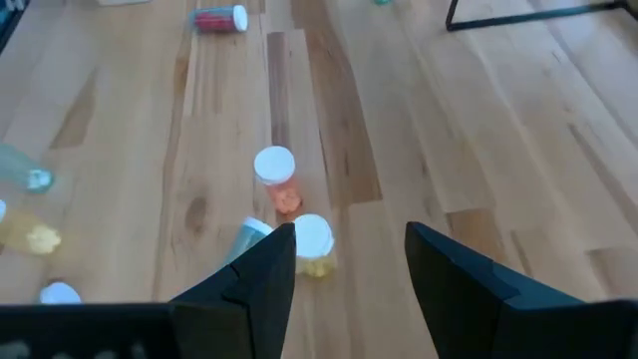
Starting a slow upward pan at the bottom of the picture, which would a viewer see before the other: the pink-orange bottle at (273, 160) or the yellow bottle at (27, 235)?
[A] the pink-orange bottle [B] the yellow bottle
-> B
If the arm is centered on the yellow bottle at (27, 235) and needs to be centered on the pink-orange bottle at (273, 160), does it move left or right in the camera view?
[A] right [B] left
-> A
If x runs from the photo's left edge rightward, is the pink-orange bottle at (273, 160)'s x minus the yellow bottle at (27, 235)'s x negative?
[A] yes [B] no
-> B
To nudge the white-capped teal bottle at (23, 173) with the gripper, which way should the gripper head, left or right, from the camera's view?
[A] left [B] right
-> A
